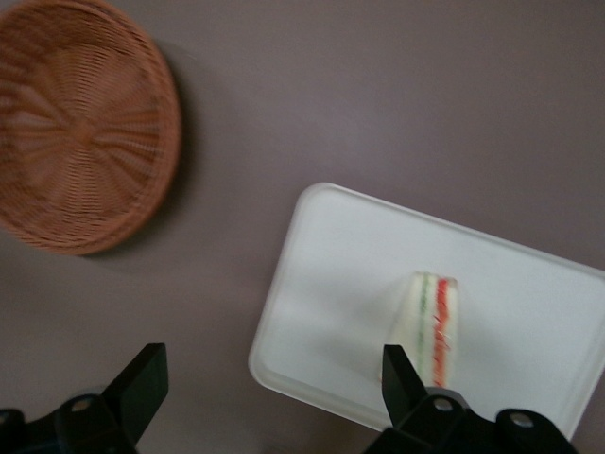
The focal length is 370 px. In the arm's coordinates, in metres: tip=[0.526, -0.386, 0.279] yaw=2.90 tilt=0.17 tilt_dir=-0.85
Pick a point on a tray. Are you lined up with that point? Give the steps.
Tray: pixel (350, 256)
Spot straight below the gripper: (327, 259)
Offset right in the image ≈ 0.027 m
Offset up in the image ≈ 0.004 m
Image right, in the arm's axes = (cos(yaw), sin(yaw)) = (cos(2.90), sin(2.90)) = (-0.971, 0.239)
Image up, in the arm's axes = (-sin(yaw), cos(yaw)) = (-0.239, -0.971)
Move = offset right × image right + offset up × image up = 0.027 × (-0.971, 0.239) + 0.004 × (-0.239, -0.971) = (-0.027, 0.003) m
Goal = tip + move = (0.526, -0.386) + (-0.027, 0.003) = (0.499, -0.383) m
Distance to move = √((-0.027)² + 0.003²) = 0.027 m
Lined up (within 0.02 m)? 0.027 ≥ 0.02, so no
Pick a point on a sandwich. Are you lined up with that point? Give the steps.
Sandwich: pixel (432, 323)
Spot straight below the gripper: (327, 259)
Offset right in the image ≈ 0.122 m
Offset up in the image ≈ -0.074 m
Image right, in the arm's axes = (cos(yaw), sin(yaw)) = (cos(2.90), sin(2.90)) = (-0.971, 0.239)
Image up, in the arm's axes = (-sin(yaw), cos(yaw)) = (-0.239, -0.971)
Move = offset right × image right + offset up × image up = 0.122 × (-0.971, 0.239) + (-0.074) × (-0.239, -0.971) = (-0.101, 0.101) m
Goal = tip + move = (0.526, -0.386) + (-0.101, 0.101) = (0.425, -0.285) m
Distance to move = √((-0.101)² + 0.101²) = 0.143 m
Lined up (within 0.02 m)? 0.143 ≥ 0.02, so no
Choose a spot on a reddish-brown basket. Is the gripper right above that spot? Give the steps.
Reddish-brown basket: pixel (80, 124)
Spot straight below the gripper: (327, 259)
Offset right in the image ≈ -0.309 m
Offset up in the image ≈ 0.172 m
Image right, in the arm's axes = (cos(yaw), sin(yaw)) = (cos(2.90), sin(2.90)) = (-0.971, 0.239)
Image up, in the arm's axes = (-sin(yaw), cos(yaw)) = (-0.239, -0.971)
Move = offset right × image right + offset up × image up = -0.309 × (-0.971, 0.239) + 0.172 × (-0.239, -0.971) = (0.259, -0.241) m
Goal = tip + move = (0.526, -0.386) + (0.259, -0.241) = (0.785, -0.627) m
Distance to move = √(0.259² + (-0.241)²) = 0.354 m
Lined up (within 0.02 m)? 0.354 ≥ 0.02, so no
